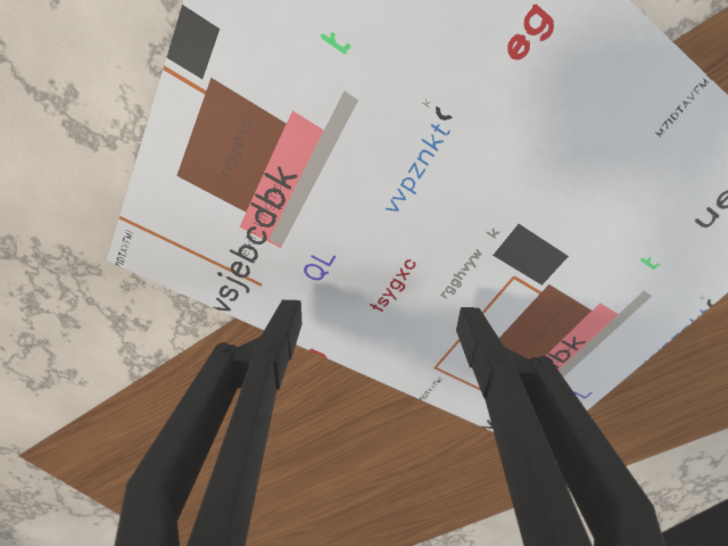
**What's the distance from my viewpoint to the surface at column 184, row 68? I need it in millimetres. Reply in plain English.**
The surface at column 184, row 68 lies at roughly 135 millimeters from the camera.

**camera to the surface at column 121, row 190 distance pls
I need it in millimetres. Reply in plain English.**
The distance from the camera to the surface at column 121, row 190 is 156 millimeters.

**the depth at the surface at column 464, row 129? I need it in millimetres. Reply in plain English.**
The camera's distance to the surface at column 464, row 129 comes out to 147 millimeters.

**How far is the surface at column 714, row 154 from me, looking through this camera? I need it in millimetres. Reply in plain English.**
Relative to the camera, the surface at column 714, row 154 sits at a depth of 154 millimeters.

